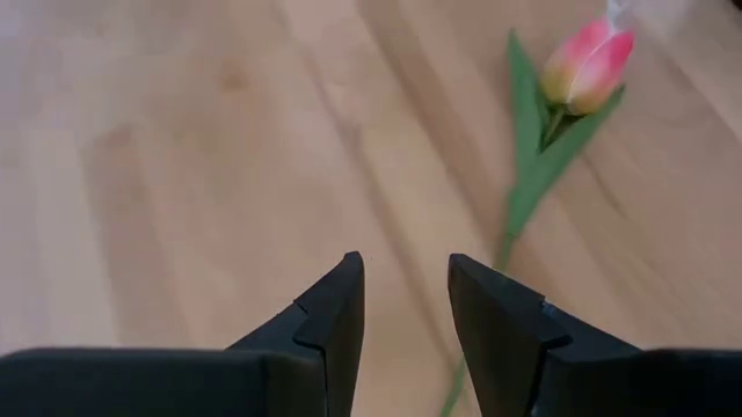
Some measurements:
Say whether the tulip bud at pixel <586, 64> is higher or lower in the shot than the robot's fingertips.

higher

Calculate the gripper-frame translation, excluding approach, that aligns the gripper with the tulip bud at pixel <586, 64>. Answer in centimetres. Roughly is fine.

right 9, then up 6

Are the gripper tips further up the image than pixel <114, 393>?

yes

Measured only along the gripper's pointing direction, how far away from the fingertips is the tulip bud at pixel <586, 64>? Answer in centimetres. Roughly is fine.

10

